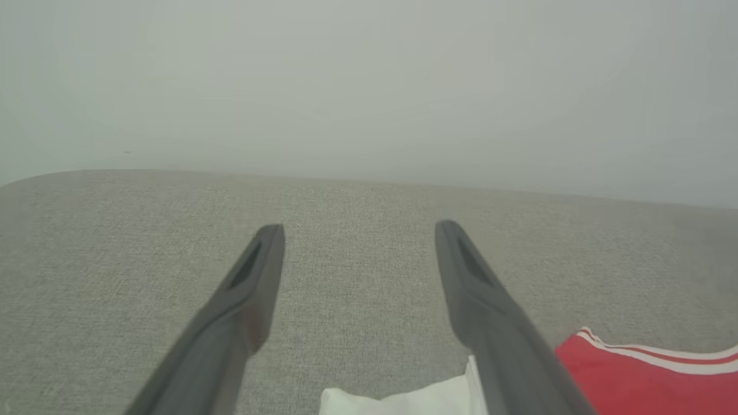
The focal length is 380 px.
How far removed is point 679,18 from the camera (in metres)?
0.47

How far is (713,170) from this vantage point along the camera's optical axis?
0.60 meters

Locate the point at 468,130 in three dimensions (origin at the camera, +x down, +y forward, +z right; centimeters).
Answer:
(-11.2, 55.2, 14.5)

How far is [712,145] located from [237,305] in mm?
765

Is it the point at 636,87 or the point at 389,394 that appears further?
the point at 636,87

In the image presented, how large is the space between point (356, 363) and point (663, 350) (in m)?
0.20

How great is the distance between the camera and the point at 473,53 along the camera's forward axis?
49.2 cm

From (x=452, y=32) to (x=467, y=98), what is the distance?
9.1cm

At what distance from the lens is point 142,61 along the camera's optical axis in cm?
49.6

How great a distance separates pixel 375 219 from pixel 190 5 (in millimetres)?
359

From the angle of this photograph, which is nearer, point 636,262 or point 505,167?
point 636,262

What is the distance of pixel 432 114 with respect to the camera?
0.54 meters

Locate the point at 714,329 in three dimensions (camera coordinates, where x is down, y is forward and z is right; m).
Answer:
(0.087, 0.256, 0.246)

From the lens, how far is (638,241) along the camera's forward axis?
13.63 inches

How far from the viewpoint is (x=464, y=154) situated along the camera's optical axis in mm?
574

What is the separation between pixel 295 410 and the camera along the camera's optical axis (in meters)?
0.20

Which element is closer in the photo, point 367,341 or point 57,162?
point 367,341

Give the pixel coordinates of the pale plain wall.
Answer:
(381, 56)
